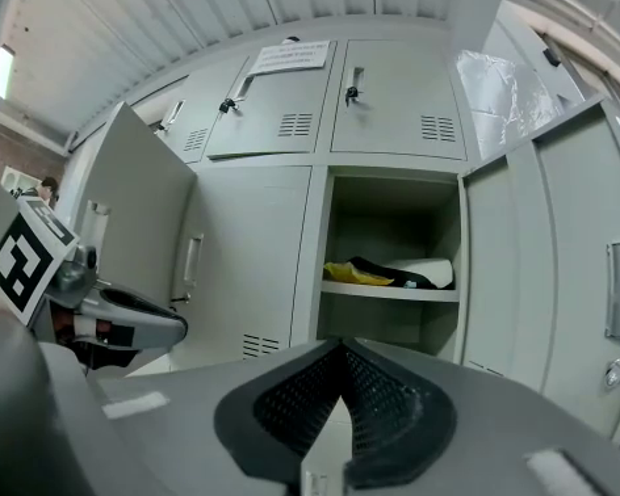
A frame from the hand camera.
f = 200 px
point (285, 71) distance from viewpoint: 41.8 cm
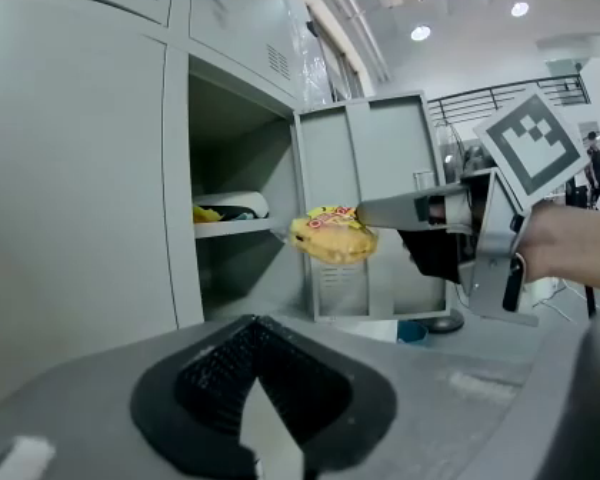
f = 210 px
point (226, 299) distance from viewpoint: 56.3 cm
